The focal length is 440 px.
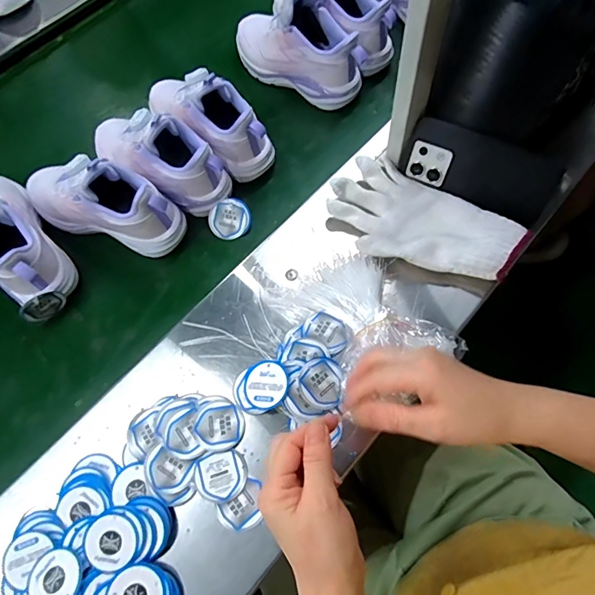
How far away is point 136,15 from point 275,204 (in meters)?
0.45

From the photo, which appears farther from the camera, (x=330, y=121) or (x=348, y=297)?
(x=330, y=121)

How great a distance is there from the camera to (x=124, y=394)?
0.46m

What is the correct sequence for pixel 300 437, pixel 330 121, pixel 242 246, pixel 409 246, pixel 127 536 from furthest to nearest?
1. pixel 330 121
2. pixel 242 246
3. pixel 409 246
4. pixel 127 536
5. pixel 300 437

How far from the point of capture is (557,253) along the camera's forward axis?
1.07 metres

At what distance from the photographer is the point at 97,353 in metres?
0.50

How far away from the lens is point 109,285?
1.783 feet

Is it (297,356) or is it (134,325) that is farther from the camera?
(134,325)

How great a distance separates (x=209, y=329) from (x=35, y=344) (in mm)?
214

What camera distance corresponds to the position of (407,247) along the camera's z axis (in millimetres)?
470

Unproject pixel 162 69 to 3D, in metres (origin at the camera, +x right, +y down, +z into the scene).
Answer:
(-0.216, -0.363, 0.693)

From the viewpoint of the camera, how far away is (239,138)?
51.9 centimetres

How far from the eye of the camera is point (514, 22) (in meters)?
0.41

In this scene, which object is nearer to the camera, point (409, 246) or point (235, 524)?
point (235, 524)

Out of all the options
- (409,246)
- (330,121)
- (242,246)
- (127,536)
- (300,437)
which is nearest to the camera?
(300,437)

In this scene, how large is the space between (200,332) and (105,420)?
5.09 inches

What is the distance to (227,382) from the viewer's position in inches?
17.52

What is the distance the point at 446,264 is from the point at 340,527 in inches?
11.35

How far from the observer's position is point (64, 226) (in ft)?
1.81

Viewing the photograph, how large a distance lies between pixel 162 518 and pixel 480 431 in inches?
11.11

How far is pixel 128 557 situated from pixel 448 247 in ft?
1.39

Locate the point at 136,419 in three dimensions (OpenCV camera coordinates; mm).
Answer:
(-161, 122, 436)

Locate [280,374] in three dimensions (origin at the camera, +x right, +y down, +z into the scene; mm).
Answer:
(-16, 77, 431)
